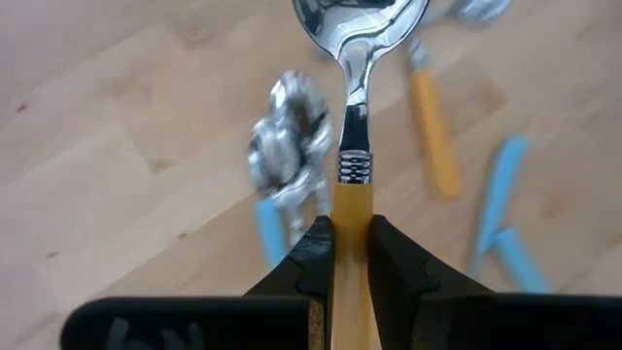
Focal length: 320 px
Operator: how far is the silver bowl seen at (360, 24) in front of gripper along the direction its pointing
In inches, please. Just the number.
Robot: 0.2
Operator: To point my fingers straight at the silver bowl seen at (360, 24), up or down in my image?
Robot: up
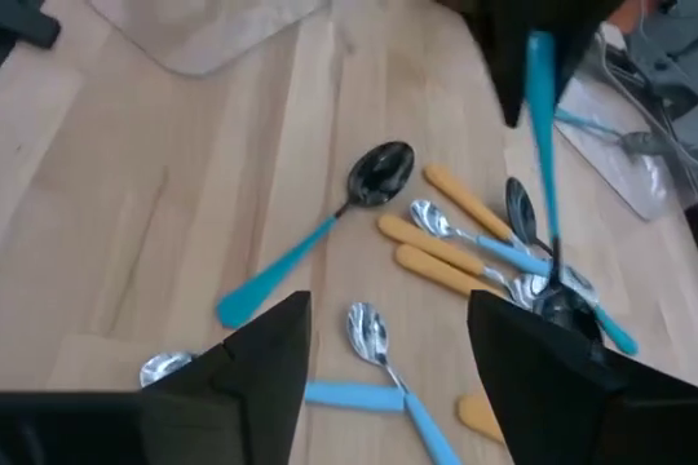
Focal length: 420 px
Operator: how far is the light-blue handle seen at (540, 116) in front of gripper along the direction its pointing
In inches, please. Just the number.
Robot: 5.1
Operator: To point my fingers straight at the light-blue handle seen at (540, 116), up or down in my image?
Robot: up
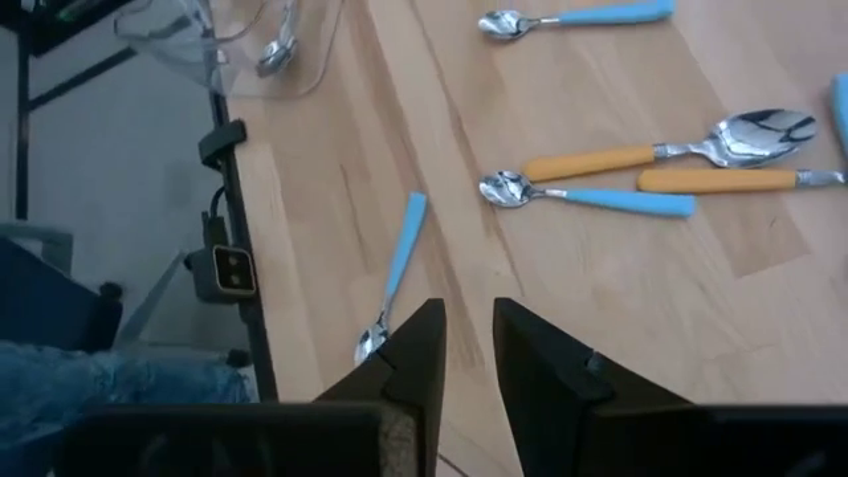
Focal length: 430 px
Operator: how far is the slim blue-handled spoon seen at (396, 270) in front of gripper along the direction its pointing
In inches, please. Just the number.
Robot: 9.3
